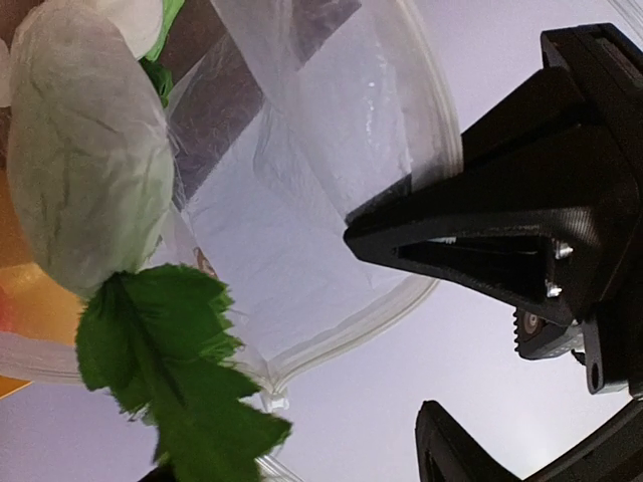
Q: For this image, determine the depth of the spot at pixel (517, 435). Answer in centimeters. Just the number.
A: 56.2
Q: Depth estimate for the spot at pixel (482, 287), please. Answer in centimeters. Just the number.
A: 9.4
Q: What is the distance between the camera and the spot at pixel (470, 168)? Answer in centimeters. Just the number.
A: 7.4
